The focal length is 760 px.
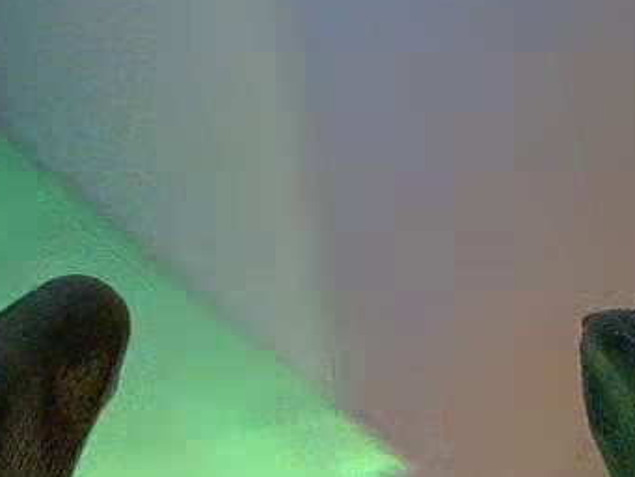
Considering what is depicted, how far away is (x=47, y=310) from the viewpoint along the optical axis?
0.086m

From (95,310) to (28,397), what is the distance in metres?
0.021

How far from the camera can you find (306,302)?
0.381 meters

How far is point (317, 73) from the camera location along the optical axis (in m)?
0.293

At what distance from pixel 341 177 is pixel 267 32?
0.225 feet

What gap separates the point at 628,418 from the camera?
89mm

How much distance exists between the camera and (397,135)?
335 mm

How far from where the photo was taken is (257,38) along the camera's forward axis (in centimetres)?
30.7

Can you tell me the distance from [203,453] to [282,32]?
0.737 ft

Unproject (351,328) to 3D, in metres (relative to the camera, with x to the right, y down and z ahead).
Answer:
(0.017, 0.045, 0.373)

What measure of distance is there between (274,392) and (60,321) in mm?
348

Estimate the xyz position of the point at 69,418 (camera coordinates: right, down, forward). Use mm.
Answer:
(-28, 20, 83)

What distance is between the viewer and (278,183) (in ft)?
1.145

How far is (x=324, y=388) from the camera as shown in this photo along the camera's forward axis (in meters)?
0.413

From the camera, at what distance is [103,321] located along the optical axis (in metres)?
0.093

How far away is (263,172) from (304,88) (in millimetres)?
66

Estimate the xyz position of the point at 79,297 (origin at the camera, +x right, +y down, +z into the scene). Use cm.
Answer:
(-3.0, 0.7, 9.2)

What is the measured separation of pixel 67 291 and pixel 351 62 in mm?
226
